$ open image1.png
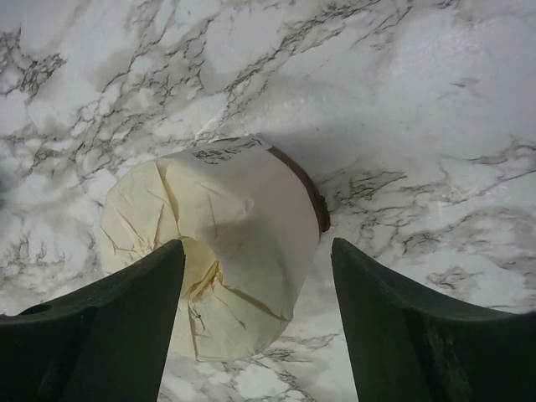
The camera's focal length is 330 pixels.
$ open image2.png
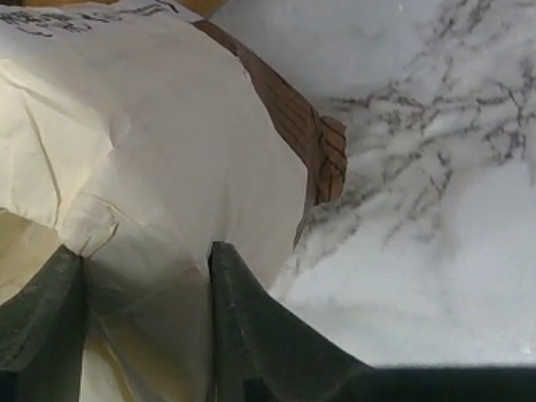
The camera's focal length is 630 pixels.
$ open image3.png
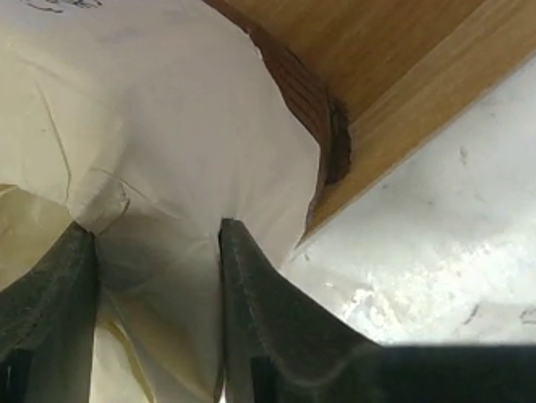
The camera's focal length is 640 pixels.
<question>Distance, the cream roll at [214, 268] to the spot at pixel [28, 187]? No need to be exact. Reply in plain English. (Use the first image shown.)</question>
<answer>My estimate is 12 in.</answer>
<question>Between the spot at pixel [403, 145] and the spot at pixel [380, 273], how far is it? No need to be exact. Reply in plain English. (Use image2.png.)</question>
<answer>Straight line: 2 in.</answer>
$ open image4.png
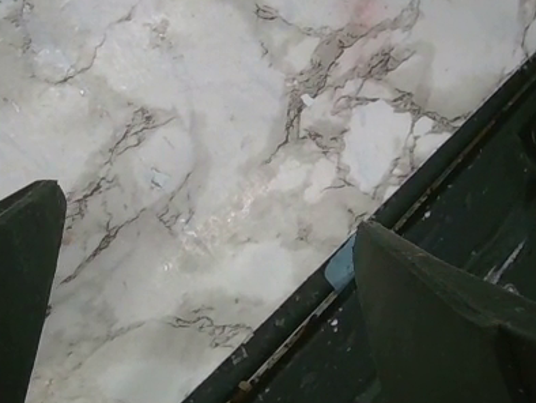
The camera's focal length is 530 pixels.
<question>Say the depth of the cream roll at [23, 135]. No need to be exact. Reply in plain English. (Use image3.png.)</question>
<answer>Close to 5 in.</answer>
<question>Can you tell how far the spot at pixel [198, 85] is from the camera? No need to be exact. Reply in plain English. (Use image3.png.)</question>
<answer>Roughly 6 in.</answer>
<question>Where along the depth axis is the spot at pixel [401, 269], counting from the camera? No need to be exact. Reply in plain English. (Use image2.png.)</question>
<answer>10 in.</answer>
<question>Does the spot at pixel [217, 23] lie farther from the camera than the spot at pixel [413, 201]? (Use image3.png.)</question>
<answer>No</answer>
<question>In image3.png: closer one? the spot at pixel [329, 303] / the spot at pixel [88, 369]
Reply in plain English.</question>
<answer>The closer one is the spot at pixel [88, 369].</answer>
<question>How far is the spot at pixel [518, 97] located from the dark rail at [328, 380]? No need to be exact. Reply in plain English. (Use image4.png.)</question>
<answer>It comes to 9 in.</answer>
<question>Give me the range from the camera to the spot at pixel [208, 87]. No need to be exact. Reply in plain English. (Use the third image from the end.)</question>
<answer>It's about 6 in away.</answer>
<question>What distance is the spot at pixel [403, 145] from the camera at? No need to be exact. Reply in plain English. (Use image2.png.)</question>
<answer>The camera is 10 in from the spot at pixel [403, 145].</answer>
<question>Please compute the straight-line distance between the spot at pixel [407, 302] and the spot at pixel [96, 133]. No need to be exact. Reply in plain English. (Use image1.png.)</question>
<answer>roughly 12 in</answer>
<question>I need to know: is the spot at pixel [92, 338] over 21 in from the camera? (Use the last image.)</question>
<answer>No</answer>
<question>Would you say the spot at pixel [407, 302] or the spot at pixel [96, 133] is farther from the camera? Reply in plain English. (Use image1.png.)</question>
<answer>It's the spot at pixel [96, 133].</answer>
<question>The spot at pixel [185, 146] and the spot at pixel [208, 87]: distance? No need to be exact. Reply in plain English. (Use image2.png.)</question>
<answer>Roughly 1 in.</answer>
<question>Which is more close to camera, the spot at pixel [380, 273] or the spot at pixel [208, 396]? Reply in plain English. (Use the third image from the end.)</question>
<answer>Looks like the spot at pixel [208, 396].</answer>
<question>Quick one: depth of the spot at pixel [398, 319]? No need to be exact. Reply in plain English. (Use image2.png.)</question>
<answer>The spot at pixel [398, 319] sits about 11 in away.</answer>
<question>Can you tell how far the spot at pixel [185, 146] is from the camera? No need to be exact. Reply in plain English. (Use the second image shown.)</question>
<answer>That's 6 in.</answer>
